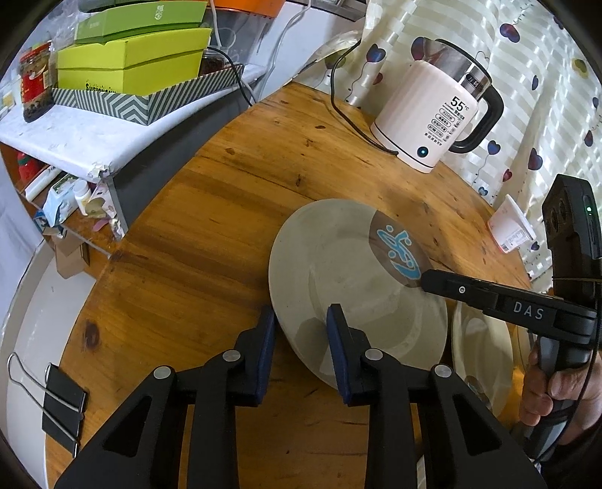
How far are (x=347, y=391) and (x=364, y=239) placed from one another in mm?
129

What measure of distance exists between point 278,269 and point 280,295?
15 millimetres

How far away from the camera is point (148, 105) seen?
0.166 metres

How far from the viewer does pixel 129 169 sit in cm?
19.7

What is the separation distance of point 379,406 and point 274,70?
2.032ft

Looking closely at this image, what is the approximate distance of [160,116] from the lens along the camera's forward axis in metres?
0.196

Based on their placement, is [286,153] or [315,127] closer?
[286,153]

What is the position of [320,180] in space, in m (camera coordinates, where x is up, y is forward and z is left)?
(0.071, 0.219, -0.020)

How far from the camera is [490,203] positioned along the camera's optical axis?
558 mm

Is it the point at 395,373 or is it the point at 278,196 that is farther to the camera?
the point at 278,196

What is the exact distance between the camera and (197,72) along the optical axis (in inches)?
9.69

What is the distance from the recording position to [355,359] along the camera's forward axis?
77mm

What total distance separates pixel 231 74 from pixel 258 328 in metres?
0.374

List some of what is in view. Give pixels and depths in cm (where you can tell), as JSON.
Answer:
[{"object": "grey plate", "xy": [350, 278], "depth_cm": 15.6}, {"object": "round wooden table", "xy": [211, 241], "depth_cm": 14.4}, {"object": "white electric kettle", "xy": [433, 113], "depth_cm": 26.7}, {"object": "black binder clip", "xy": [62, 403]}]

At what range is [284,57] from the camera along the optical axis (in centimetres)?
40.8

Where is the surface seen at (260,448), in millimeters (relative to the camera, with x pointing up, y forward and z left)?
(-103, 88, 20)

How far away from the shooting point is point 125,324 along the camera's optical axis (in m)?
0.097

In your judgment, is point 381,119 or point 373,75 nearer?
point 381,119
